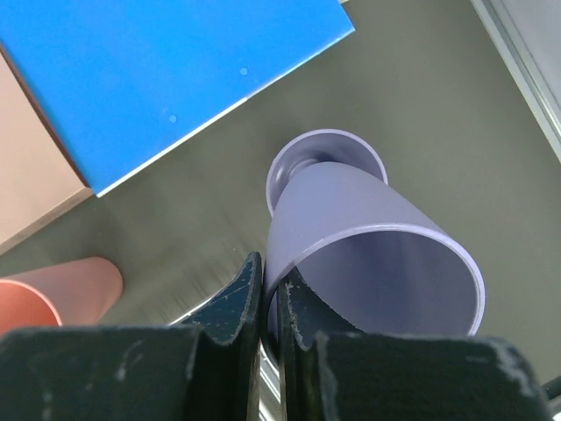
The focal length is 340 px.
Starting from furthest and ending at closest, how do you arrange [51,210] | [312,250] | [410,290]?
[51,210] > [410,290] > [312,250]

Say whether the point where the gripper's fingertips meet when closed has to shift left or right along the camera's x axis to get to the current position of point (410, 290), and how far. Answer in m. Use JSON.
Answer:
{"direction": "right", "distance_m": 0.061}

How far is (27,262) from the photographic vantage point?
38.6 cm

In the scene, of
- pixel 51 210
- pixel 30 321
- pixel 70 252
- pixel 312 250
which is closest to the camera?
pixel 312 250

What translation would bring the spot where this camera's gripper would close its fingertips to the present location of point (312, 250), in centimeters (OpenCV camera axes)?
(1.4, -0.9, -4.4)

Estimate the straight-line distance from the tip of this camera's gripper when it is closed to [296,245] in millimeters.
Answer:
39

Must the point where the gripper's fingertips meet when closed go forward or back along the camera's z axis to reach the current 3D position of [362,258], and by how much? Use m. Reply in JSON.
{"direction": "forward", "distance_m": 0.036}

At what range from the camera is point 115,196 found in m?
0.376

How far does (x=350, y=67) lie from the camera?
356 mm

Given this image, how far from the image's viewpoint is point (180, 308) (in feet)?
1.274

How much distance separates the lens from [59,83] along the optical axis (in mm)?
350

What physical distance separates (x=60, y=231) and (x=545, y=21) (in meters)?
0.552

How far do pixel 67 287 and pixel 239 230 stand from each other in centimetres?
16.9

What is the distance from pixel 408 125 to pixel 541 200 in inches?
6.58

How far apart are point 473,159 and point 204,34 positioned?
12.14 inches

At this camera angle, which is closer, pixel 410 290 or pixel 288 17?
pixel 410 290

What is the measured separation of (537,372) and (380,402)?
1.612 ft

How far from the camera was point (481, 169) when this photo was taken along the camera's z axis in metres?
0.366

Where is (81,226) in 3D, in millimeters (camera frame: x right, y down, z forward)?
(-221, 15, 380)

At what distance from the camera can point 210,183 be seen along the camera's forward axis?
0.372 metres

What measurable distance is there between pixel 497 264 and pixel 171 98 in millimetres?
393

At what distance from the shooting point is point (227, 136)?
1.202 feet

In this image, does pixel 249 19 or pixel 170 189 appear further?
pixel 170 189

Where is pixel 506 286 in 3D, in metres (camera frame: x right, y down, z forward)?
(0.252, 0.082, 0.380)

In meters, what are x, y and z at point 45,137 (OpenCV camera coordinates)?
(-0.238, -0.077, 0.344)

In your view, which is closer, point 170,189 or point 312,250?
point 312,250

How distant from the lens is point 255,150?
36.7cm
